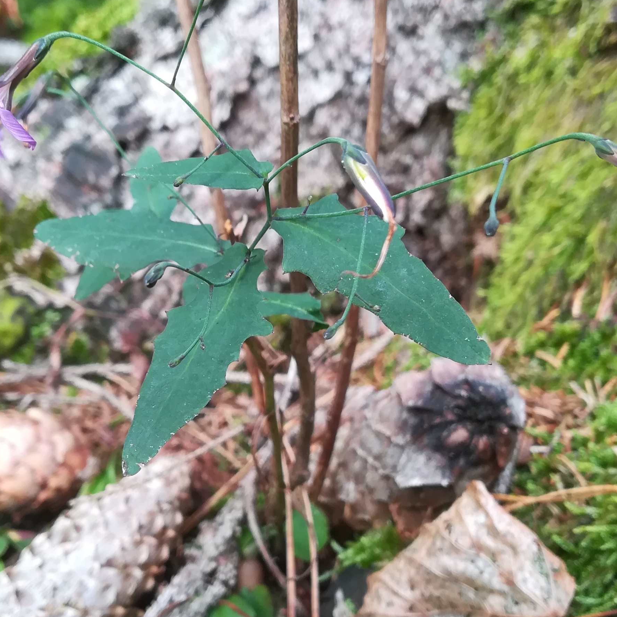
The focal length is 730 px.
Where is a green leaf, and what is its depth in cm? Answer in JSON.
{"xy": [200, 364], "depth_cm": 13.8}
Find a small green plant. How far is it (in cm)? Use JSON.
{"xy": [237, 265], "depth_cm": 15.3}
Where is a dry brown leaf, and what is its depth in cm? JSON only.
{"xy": [470, 616], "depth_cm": 18.8}
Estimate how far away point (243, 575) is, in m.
0.23
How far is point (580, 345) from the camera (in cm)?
24.2
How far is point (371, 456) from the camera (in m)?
0.21
